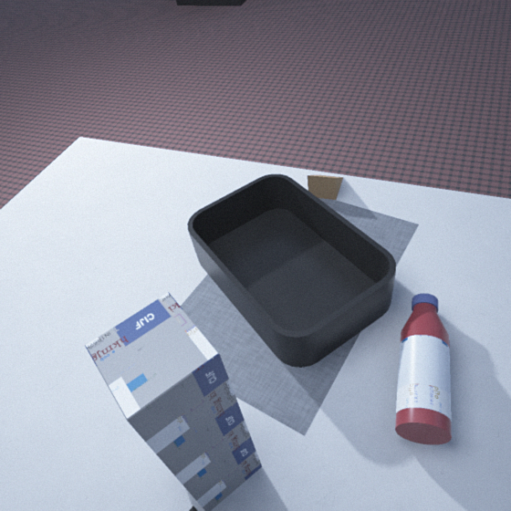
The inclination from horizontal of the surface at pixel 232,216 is 90 deg.
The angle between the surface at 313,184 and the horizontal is 90 deg.
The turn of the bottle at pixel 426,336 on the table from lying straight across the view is 75 deg.
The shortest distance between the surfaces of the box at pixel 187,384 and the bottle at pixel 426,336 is 14 centimeters.
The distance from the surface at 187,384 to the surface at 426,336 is 30 centimeters.
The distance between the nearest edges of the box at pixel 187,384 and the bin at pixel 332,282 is 9 centimeters.
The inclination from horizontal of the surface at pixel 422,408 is 8 deg.
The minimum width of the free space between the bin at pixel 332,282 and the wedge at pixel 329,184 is 4 centimeters.
